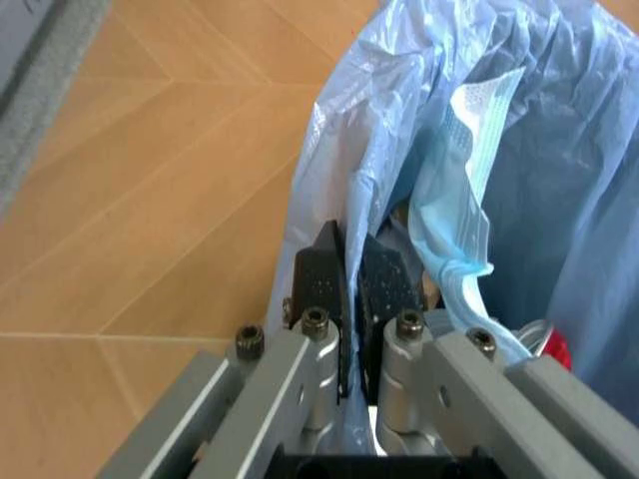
Does pixel (153, 193) fall at a range of less than 200mm from the camera?
=> No.
The pale blue face mask near (453, 189) or pixel (97, 211), which one's closer?
=> The pale blue face mask near (453, 189).
Check if pixel (115, 156) is closer to camera than pixel (207, 297).
=> No.
Is the camera closer to pixel (255, 81) than to pixel (20, 309)?
=> No.
Pixel (207, 297) is how far from the pale blue face mask near (453, 189)? [millimetres]
=> Approx. 383mm.
distance pixel (255, 81) and pixel (20, 309)
[millimetres]
=> Approx. 474mm.
distance from camera to pixel (562, 240)? [millimetres]
=> Approx. 205mm.
How far do you reckon pixel (97, 211) is from pixel (562, 240)? [millimetres]
=> Approx. 599mm.
